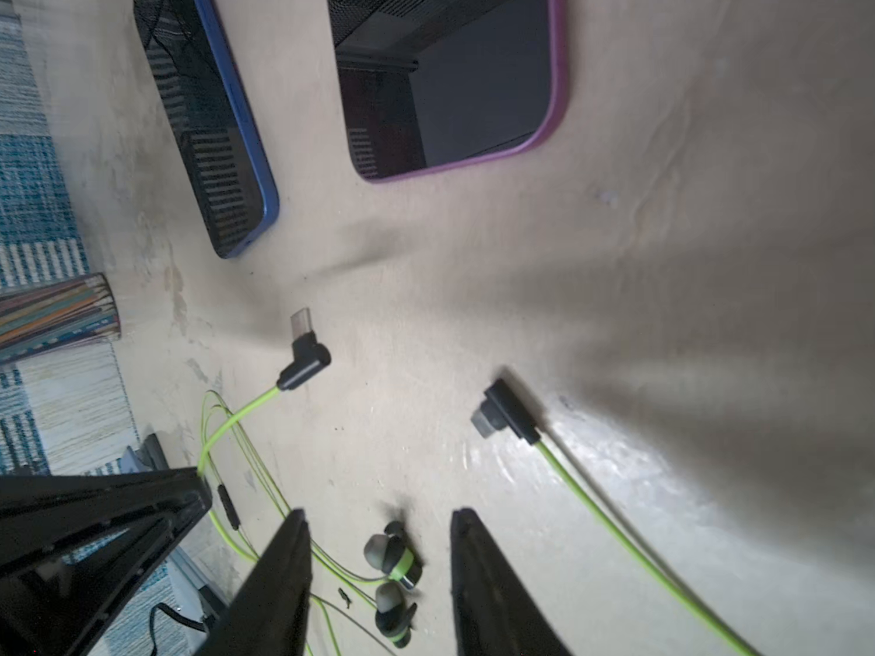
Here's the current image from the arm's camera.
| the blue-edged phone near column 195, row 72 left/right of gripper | left |
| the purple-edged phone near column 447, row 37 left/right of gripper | right |
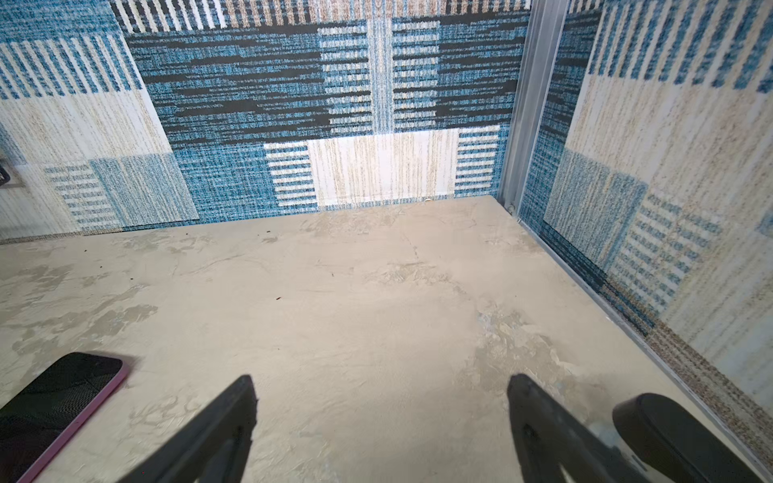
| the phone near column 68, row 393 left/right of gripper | left |
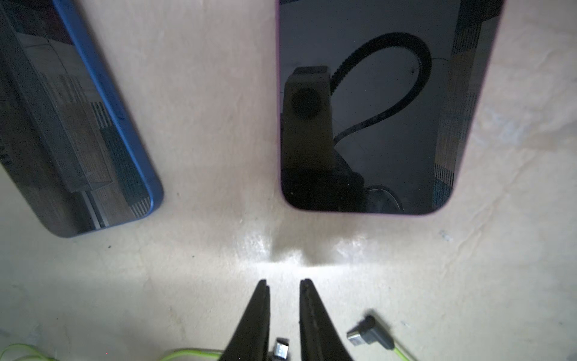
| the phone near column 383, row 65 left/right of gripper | right |
